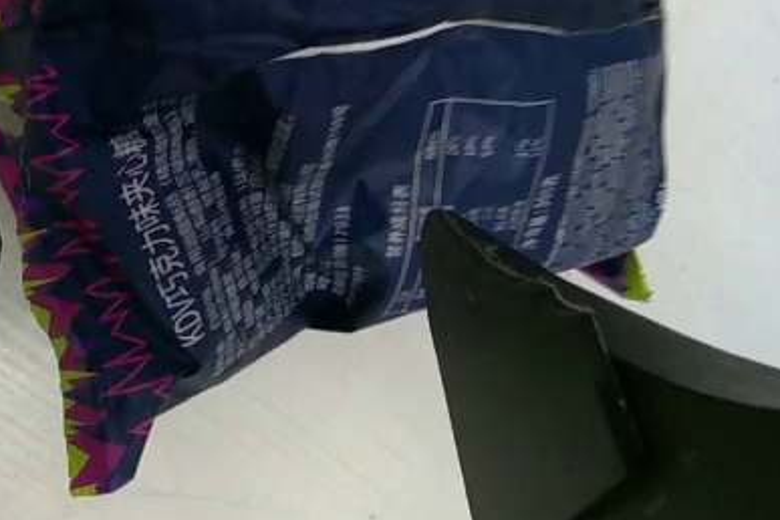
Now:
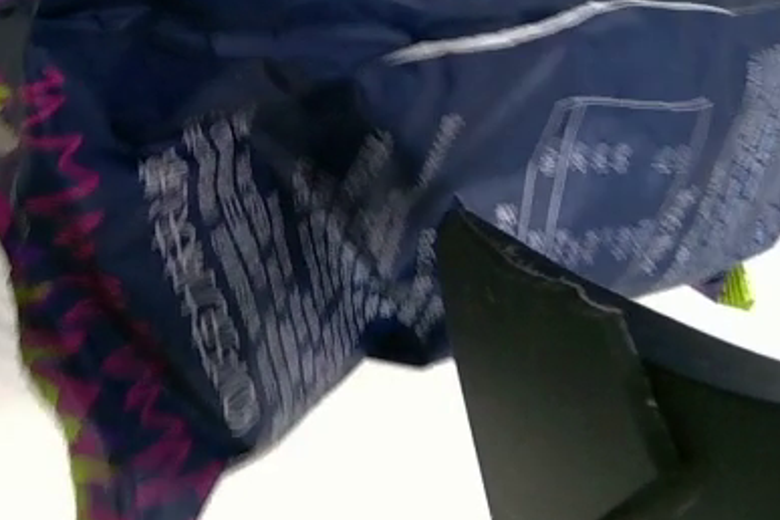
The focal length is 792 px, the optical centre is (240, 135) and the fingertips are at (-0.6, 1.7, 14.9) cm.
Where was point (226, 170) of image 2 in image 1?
[177, 148]
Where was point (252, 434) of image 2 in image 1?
[200, 355]
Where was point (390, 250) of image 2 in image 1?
[311, 222]
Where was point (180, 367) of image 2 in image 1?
[141, 293]
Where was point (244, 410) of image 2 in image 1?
[192, 333]
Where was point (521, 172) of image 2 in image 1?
[409, 158]
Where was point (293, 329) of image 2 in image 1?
[234, 280]
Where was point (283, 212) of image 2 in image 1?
[225, 188]
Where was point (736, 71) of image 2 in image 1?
[577, 81]
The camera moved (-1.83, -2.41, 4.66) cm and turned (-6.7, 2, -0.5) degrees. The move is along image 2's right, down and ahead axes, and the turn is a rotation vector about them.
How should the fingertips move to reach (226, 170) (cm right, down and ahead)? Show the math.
In image 1: (177, 148)
Lens distortion: small
With the camera's turn undone = (177, 148) rotated by (6.7, -2, 0.5) degrees = (149, 54)
Parallax in y = 54 - 170 = -116 px
Pixels from centre = 54 - 135 = -81 px
Depth = (focal length * move down - pixels from centre * move ahead) / parallax = (792 * (-2.41) - (-81) * 4.66) / (-116) = (-1908.72 - (-377.46)) / (-116) = -1531.26 / (-116) = 13.2 cm
Right of the camera = (x - centre x) * depth / focal length = (226 - 240) * 13.2 / 792 = -0.2 cm
Down from the camera = (y - centre y) * depth / focal length = (170 - 135) * 13.2 / 792 = 0.6 cm
From the fingertips = (right, down, depth) - fingertips = (-0.2, 0.6, 13.2) - (-0.6, 1.7, 14.9) = (0.4, -1.1, -1.7) cm
Would the fingertips close on that exact spot? no
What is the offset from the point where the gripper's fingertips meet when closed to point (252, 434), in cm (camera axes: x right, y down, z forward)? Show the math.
In image 1: (200, 355)
Lens distortion: small
With the camera's turn undone = (200, 355) rotated by (6.7, -2, 0.5) degrees = (172, 258)
Parallax in y = 258 - 434 = -176 px
Pixels from centre = 258 - 135 = 123 px
Depth = (focal length * move down - pixels from centre * move ahead) / parallax = (792 * (-2.41) - 123 * 4.66) / (-176) = (-1908.72 - 573.18) / (-176) = -2481.9 / (-176) = 14.1 cm
Right of the camera = (x - centre x) * depth / focal length = (252 - 240) * 14.1 / 792 = 0.2 cm
Down from the camera = (y - centre y) * depth / focal length = (434 - 135) * 14.1 / 792 = 5.3 cm
From the fingertips = (right, down, depth) - fingertips = (0.2, 5.3, 14.1) - (-0.6, 1.7, 14.9) = (0.8, 3.6, -0.8) cm
Would the fingertips close on that exact spot? maybe
